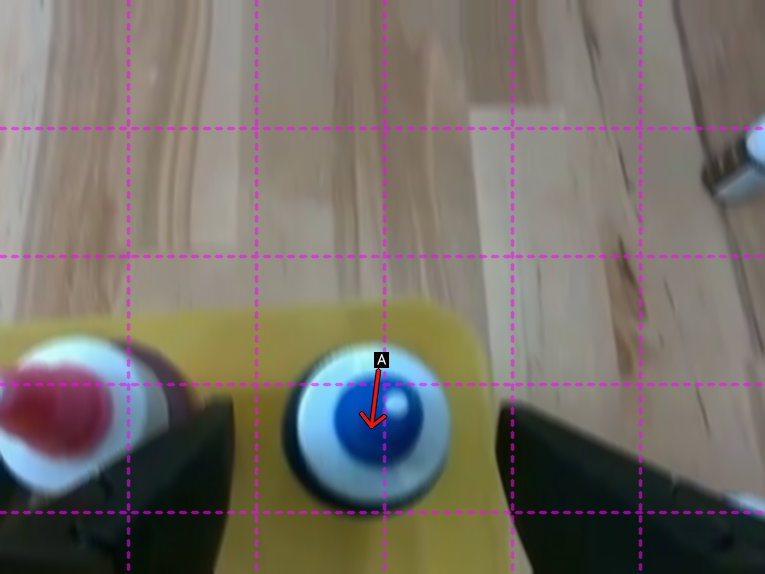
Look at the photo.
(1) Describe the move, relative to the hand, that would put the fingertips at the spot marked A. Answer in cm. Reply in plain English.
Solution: Shift 0.3 centimeters to the left, 1.2 centimeters up and 1.8 centimeters back.
